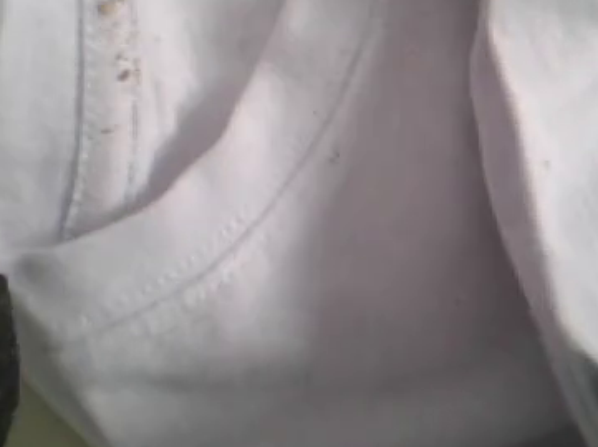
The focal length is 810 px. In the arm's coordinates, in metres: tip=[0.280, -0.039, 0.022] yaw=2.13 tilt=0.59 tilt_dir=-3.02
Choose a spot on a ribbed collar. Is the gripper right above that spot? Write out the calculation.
Ribbed collar: pixel (199, 252)
Spot straight below the gripper: (315, 329)
Gap right in the picture ≈ -0.018 m
Gap up in the picture ≈ 0.011 m
Picture right, in the arm's axes = (cos(yaw), sin(yaw)) = (cos(2.13), sin(2.13)) = (-0.531, 0.848)
Picture up, in the arm's axes = (-sin(yaw), cos(yaw)) = (-0.848, -0.531)
Move = gap right × picture right + gap up × picture up = -0.018 × (-0.531, 0.848) + 0.011 × (-0.848, -0.531) = (0.000, -0.021) m
Target = tip + move = (0.280, -0.039) + (0.000, -0.021) = (0.280, -0.060) m
Length of the move = √(0.000² + (-0.021)²) = 0.021 m
Lined up (within 0.02 m)? 0.021 ≥ 0.02, so no
